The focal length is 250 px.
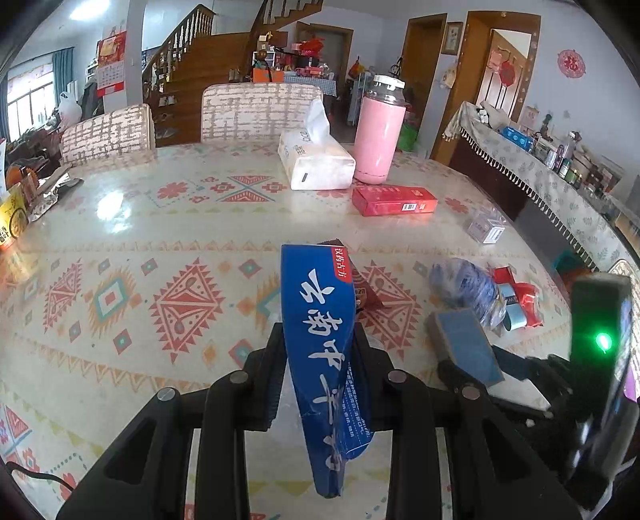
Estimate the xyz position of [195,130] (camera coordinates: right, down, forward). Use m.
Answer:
(-1.521, -1.667, 2.414)

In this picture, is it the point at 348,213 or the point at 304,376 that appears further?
the point at 348,213

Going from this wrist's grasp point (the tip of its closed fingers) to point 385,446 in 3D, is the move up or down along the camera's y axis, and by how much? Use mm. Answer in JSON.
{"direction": "down", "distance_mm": 93}

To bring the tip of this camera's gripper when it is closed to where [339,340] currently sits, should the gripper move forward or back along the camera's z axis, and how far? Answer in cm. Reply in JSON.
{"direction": "back", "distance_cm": 3.7}

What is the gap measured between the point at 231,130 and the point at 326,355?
846mm

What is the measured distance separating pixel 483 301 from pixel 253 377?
23.0cm

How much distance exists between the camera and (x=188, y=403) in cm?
6.4

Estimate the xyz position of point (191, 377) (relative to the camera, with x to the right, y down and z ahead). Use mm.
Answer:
(-95, 84, 154)

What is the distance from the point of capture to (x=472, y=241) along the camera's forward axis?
12.98 inches

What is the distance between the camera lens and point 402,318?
0.710ft

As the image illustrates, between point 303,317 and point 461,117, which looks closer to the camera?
point 303,317

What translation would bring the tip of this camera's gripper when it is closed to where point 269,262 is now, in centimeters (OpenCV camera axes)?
(-5.0, -3.8, 11.5)

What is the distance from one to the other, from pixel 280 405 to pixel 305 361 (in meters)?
0.094

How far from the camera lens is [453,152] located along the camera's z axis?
1.447 metres

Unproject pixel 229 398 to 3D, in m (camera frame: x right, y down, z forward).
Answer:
(-0.027, 0.040, 0.064)

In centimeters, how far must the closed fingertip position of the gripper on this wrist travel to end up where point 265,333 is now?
7.7

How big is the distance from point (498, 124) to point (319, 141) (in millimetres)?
1577

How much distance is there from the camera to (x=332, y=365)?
8.7 centimetres

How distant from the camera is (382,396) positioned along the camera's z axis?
0.228 ft

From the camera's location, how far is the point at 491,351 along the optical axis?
0.175 metres

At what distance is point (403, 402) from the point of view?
62 millimetres

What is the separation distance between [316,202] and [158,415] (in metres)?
0.317

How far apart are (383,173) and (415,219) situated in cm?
10.0

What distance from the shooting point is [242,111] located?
67.5cm

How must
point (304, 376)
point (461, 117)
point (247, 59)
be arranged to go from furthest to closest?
point (247, 59), point (461, 117), point (304, 376)

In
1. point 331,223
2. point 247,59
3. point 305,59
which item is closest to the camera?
point 331,223
